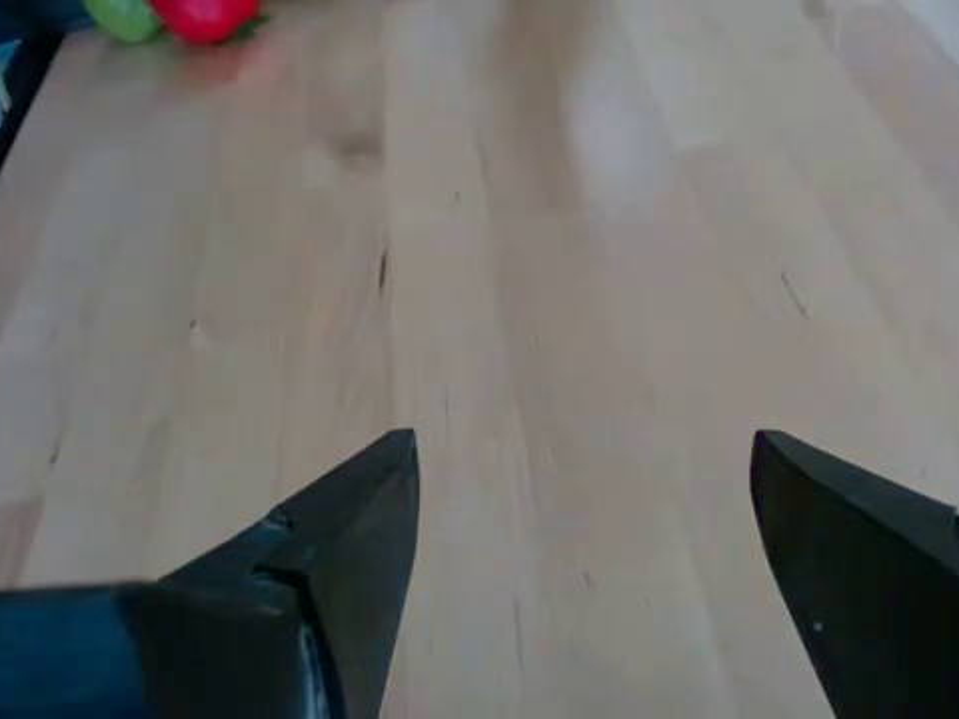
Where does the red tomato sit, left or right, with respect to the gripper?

left

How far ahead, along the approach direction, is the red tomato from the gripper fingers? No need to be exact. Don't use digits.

thirty-seven centimetres

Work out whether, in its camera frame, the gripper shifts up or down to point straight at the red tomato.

up

